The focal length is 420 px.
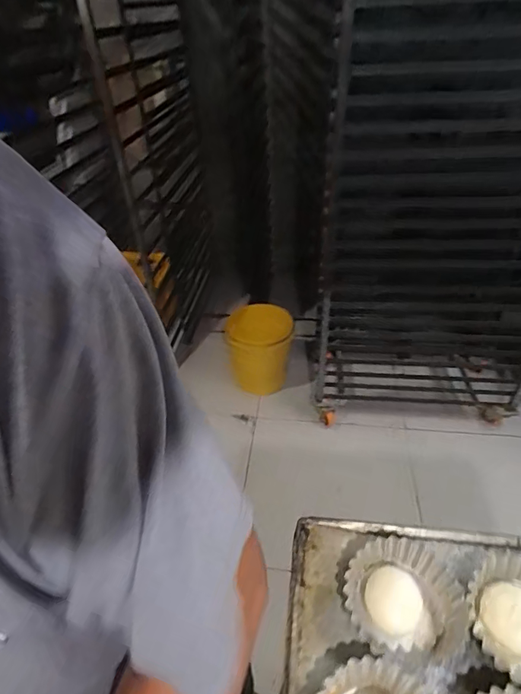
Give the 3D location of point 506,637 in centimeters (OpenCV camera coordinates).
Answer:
(20.4, 24.1, 34.9)

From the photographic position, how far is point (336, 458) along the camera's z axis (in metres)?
1.587

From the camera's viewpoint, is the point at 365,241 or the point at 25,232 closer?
the point at 25,232

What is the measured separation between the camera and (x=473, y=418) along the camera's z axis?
158.1 cm

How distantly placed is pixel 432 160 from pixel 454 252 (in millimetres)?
336

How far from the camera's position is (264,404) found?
1691mm

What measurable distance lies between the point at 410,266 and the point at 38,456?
1296 millimetres

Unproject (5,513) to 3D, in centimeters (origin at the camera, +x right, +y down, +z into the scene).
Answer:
(-8.8, 5.8, 14.6)

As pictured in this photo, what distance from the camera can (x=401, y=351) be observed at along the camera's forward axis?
1.599 metres

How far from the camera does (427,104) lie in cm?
100.3

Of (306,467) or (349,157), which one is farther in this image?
(306,467)

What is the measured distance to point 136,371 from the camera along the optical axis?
0.546ft

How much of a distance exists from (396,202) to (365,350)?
24.82 inches

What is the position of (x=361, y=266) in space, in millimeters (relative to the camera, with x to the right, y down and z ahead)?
(327, -263, 1366)

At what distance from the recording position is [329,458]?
1.600m

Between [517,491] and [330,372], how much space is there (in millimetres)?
717

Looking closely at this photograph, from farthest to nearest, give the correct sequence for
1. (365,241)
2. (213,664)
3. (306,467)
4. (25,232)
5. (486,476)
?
(306,467), (486,476), (365,241), (213,664), (25,232)

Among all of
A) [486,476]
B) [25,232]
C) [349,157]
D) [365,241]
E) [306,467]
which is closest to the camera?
[25,232]

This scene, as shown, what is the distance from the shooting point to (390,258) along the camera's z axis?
1.296 metres

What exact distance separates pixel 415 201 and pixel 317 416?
84.1 cm

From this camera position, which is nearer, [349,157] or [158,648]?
[158,648]

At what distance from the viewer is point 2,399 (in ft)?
0.426

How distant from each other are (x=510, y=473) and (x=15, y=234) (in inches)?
64.71
